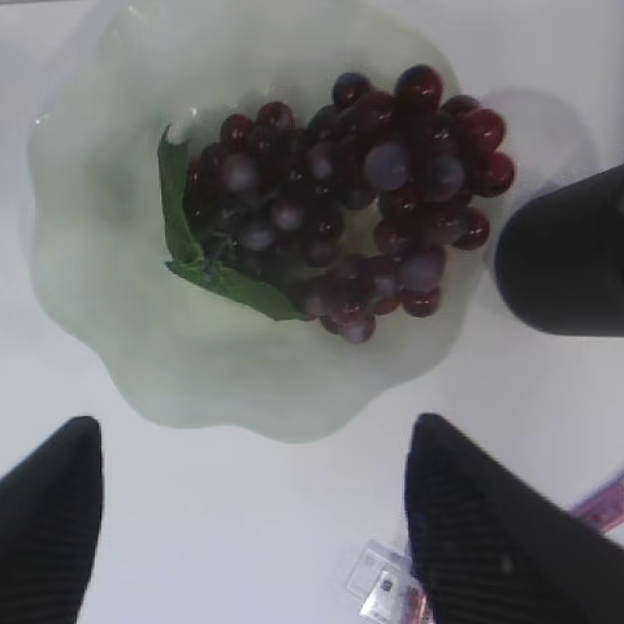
Input: Report the distance the black round pen holder at pixel x=588, y=254 lies ahead of the fingertips along the gripper's heading. Answer in centimeters.
Output: about 15.7 centimetres
Input: Report the distance the pink-and-purple handle at pixel x=620, y=494 lies ahead of the fingertips along the gripper's heading. Answer in centimeters.
Output: about 18.7 centimetres
Input: Report the distance the pale green plate at pixel x=128, y=260 lies ahead of the fingertips along the gripper's heading. Answer in centimeters.
Output: about 21.5 centimetres
Input: Report the distance the green leaf at pixel x=206, y=254 lies ahead of the fingertips along the gripper's heading. Answer in centimeters.
Output: about 18.4 centimetres
Input: hand lined up w/ the green leaf at pixel x=206, y=254 to within 1.6 centimetres?
Output: no
Input: Is the gripper lined up with the pale green plate at pixel x=128, y=260 to within 4.5 centimetres?
Output: no
